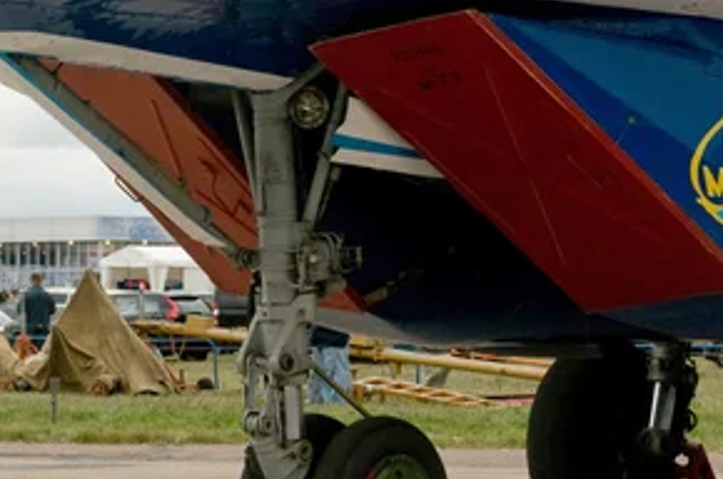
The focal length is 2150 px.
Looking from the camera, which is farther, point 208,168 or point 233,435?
point 233,435

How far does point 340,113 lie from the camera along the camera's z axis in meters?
8.66

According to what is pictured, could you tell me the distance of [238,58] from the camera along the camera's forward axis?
28.0 feet

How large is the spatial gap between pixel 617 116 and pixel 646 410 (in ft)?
11.9

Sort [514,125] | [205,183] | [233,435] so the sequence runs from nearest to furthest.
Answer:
[514,125] → [205,183] → [233,435]

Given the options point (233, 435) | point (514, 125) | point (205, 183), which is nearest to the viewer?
point (514, 125)

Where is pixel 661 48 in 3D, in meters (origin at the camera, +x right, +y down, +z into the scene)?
(1.19, -0.76, 8.60)

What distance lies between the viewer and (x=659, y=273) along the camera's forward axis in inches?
338

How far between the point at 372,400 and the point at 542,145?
15432 mm

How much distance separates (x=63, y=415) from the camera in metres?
21.7

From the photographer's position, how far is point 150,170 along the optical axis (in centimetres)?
951

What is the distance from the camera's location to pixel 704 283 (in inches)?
339

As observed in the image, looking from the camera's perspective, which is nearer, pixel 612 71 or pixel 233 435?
pixel 612 71

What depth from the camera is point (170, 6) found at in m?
7.99

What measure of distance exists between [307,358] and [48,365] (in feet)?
60.3

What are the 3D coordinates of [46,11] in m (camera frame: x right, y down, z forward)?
(-1.16, -0.84, 7.83)

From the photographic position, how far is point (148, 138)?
31.3 feet

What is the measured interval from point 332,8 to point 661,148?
140cm

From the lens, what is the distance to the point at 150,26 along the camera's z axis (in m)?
8.16

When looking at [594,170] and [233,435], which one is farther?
[233,435]

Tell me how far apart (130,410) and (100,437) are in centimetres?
355

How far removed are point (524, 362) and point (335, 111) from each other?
19.4 m

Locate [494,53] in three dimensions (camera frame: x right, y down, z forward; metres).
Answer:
(0.50, -0.69, 8.06)
